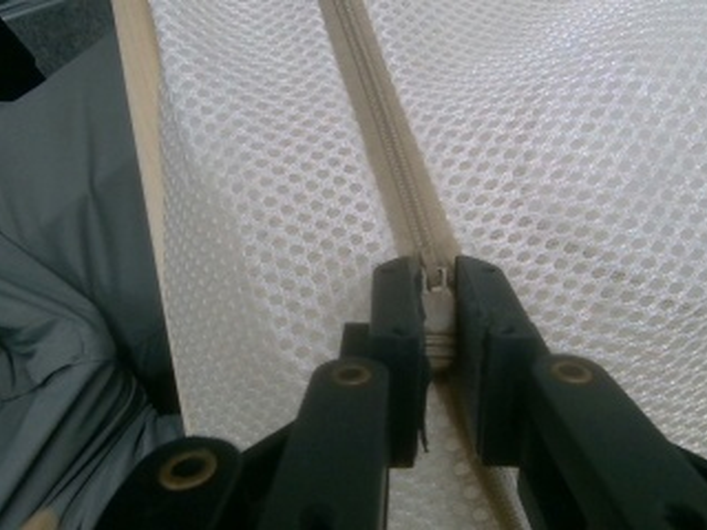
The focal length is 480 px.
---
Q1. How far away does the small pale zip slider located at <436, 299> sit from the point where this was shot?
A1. Somewhere near 9.6 cm.

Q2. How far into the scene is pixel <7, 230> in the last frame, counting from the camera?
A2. 25.2 cm or so.

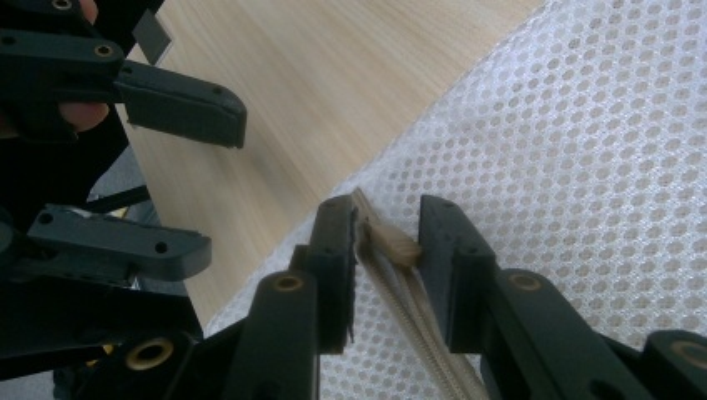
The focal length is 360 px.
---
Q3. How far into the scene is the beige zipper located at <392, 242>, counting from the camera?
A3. Roughly 9.4 cm.

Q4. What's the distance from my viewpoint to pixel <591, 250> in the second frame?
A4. 9.2 cm from the camera.

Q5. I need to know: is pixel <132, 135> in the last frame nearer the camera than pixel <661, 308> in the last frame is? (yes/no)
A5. No.

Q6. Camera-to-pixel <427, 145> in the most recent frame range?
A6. About 12.0 cm from the camera.

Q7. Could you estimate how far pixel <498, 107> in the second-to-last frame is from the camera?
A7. 12.1 cm or so.

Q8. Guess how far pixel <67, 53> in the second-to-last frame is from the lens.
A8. It's 104.5 cm away.

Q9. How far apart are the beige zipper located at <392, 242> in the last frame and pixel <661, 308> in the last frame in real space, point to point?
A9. I'd say 6.3 cm.

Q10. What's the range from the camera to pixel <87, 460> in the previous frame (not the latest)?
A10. 24.4 cm, roughly.

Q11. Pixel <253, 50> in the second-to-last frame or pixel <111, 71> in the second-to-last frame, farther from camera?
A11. That would be pixel <111, 71> in the second-to-last frame.

